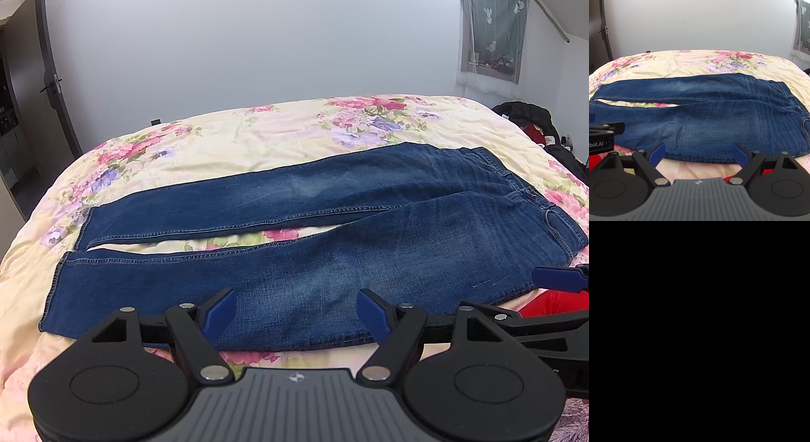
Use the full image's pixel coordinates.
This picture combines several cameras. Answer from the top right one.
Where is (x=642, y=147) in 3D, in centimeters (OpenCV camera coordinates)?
(-14.9, 9.7, 30.1)

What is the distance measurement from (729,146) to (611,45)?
2.72 metres

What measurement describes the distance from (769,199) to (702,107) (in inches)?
13.87

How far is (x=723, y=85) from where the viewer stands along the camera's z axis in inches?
20.45

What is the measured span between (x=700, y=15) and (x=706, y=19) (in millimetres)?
113

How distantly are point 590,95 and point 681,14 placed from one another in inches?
67.76

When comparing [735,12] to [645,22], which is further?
[645,22]

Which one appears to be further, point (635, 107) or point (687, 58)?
point (687, 58)

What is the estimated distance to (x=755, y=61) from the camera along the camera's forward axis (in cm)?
73.0

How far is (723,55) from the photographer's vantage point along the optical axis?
2.608 ft

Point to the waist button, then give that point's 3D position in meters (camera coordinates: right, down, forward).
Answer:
[800,107], at (0.413, -0.015, 0.403)

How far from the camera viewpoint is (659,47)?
1.89 meters

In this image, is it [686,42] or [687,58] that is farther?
[686,42]

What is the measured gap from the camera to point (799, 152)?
0.845ft

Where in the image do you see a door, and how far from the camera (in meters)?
(605, 32), 1.414 meters

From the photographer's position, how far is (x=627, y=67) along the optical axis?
2.379 feet

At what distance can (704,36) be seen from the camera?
171.2 centimetres

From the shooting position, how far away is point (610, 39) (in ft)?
5.66

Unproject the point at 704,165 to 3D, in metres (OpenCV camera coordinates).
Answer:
(0.012, 0.136, 0.291)
